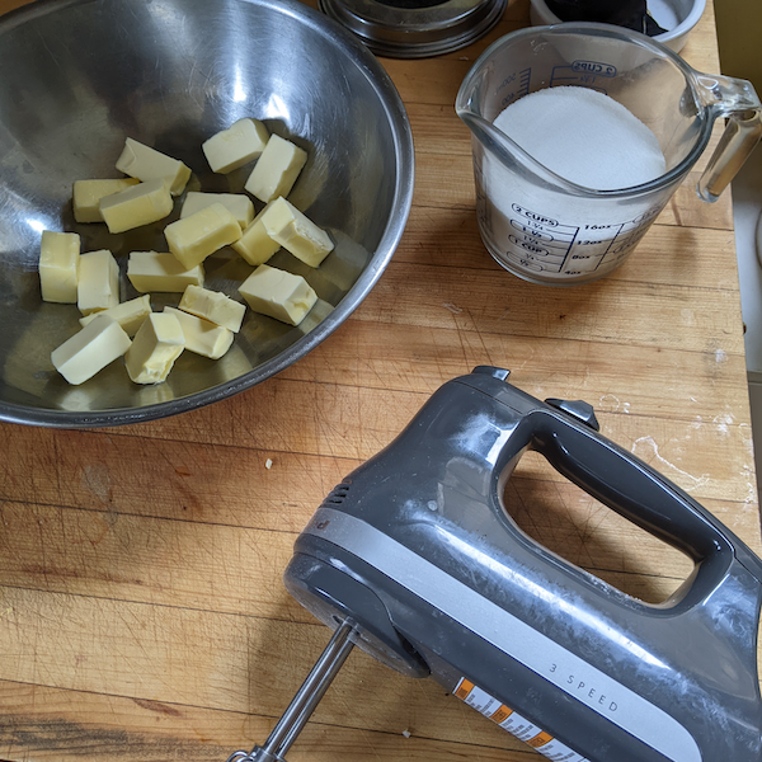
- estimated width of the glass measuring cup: 0.121m
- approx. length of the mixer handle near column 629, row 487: 0.114m
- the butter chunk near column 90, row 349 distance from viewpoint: 0.547m
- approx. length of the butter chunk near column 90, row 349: 0.041m
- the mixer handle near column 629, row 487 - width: 0.024m
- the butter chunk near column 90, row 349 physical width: 0.023m
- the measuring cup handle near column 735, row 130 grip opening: 0.025m
